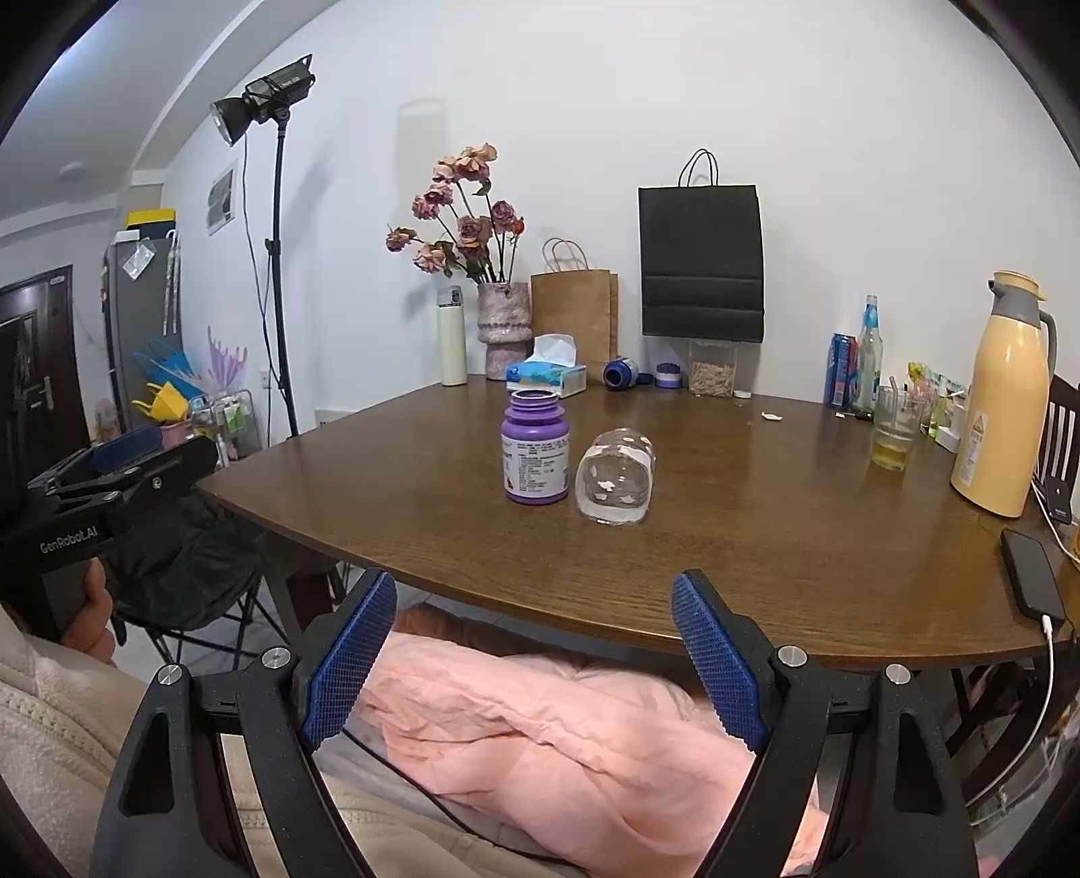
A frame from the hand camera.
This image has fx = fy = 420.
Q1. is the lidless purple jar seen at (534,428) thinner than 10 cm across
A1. yes

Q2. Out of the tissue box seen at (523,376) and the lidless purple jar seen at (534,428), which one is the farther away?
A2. the tissue box

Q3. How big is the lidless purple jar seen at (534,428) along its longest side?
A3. 10.7 cm

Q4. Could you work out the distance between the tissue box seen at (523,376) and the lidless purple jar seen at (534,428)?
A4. 47.9 cm

